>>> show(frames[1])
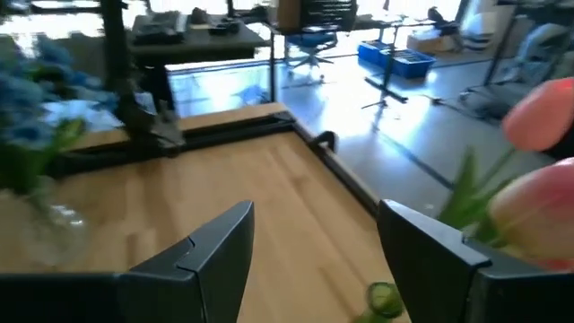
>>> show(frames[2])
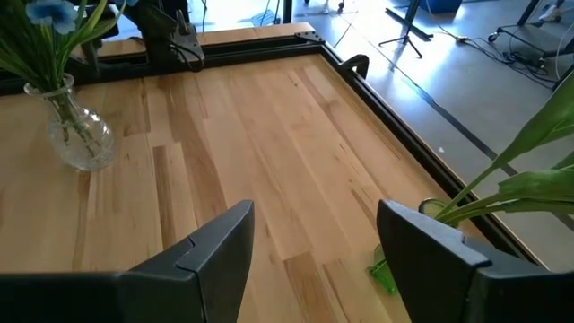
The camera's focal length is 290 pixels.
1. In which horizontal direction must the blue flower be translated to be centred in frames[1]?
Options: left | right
right
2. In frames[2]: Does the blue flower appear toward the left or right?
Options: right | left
left
